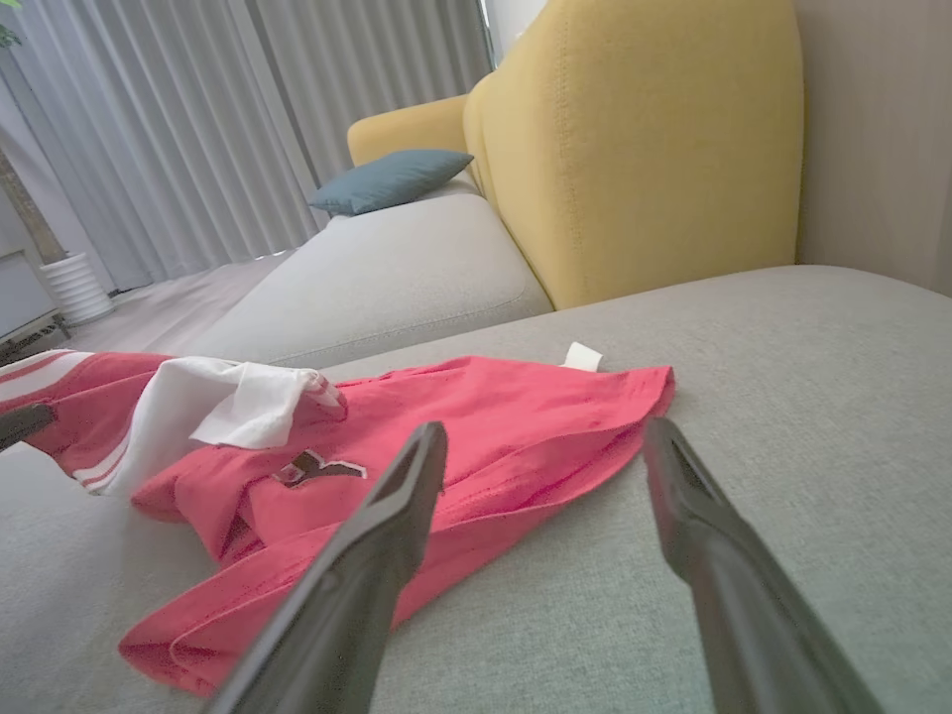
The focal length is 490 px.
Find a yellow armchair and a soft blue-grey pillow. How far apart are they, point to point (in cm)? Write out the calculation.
Yellow armchair: pixel (628, 127), depth ≈ 52.0 cm
Soft blue-grey pillow: pixel (399, 177), depth ≈ 162.4 cm
Difference across the image ≈ 71.7 cm
Depth difference = 162.4 − 52.0 = 110.4 cm
Distance = √(difference across the image² + depth difference²) = √(71.7² + 110.4²) = 131.6 cm
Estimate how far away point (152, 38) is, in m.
2.892
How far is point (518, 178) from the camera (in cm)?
79.3
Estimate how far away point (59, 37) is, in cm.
279.9
